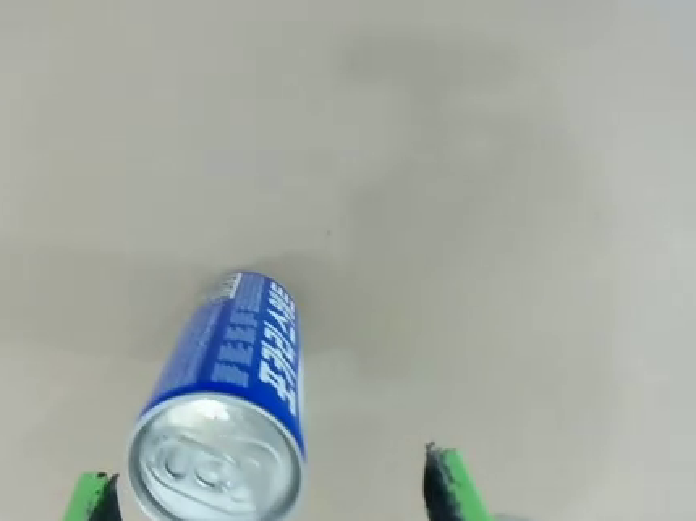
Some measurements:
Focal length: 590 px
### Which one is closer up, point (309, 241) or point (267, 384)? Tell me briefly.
Point (309, 241) and point (267, 384) differ in depth, and the closer of them is point (267, 384).

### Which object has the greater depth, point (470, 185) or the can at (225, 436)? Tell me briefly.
Of point (470, 185) and the can at (225, 436), the camera is farther from point (470, 185).

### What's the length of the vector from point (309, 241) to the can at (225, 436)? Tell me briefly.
The Euclidean distance from point (309, 241) to the can at (225, 436) measures 5.4 inches.

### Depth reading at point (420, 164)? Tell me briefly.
The range from the camera to point (420, 164) is 10.4 inches.

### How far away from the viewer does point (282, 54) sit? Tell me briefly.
Point (282, 54) appears at a camera distance of 9.7 inches.

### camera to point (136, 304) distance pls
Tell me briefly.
The distance between the lens and point (136, 304) is 10.3 inches.

